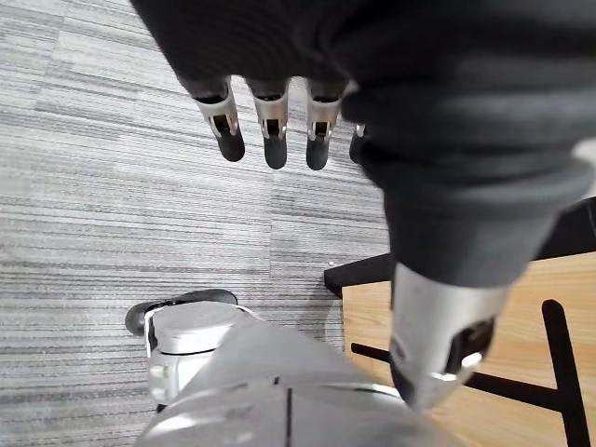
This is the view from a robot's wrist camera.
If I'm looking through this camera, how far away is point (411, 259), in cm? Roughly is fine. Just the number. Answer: 7
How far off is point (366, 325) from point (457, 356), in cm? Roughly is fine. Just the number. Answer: 47
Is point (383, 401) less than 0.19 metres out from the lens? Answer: yes
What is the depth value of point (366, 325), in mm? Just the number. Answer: 516
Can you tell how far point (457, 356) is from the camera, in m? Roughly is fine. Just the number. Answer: 0.07
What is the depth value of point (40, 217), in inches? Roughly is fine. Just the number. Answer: 20
